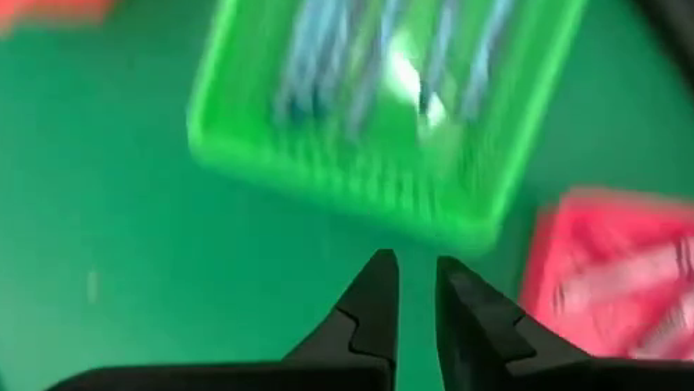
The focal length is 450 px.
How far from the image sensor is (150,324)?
9.09 inches

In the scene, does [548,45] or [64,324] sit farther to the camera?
[64,324]

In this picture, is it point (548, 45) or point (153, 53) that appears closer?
point (548, 45)

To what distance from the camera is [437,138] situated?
197mm

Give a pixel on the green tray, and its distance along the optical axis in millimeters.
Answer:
(398, 73), 196 millimeters

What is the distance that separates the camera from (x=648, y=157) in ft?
0.64

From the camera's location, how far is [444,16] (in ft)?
0.63

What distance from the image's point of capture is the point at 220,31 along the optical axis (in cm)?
16.7

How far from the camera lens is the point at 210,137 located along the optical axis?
0.575ft

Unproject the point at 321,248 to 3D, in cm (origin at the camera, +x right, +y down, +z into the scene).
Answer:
(-1.1, 2.5, 21.6)

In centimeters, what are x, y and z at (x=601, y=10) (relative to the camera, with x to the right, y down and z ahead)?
(11.3, -8.2, 19.3)

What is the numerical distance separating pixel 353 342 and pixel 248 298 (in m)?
0.17

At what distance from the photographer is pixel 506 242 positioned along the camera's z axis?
20.5 centimetres

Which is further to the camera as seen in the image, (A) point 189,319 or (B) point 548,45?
(A) point 189,319

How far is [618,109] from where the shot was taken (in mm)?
194

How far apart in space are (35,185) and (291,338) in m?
0.15

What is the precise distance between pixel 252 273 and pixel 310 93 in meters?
0.09

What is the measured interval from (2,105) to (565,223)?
281 mm
